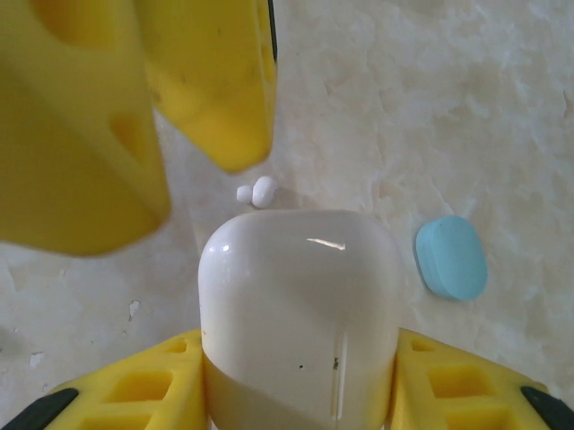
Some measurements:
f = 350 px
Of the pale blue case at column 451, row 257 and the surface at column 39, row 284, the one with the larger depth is the pale blue case at column 451, row 257.
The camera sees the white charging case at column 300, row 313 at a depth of seven centimetres.
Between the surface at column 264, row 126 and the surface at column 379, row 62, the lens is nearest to the surface at column 264, row 126.
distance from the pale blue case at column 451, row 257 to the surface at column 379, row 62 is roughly sixteen centimetres
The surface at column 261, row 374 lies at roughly seven centimetres from the camera.
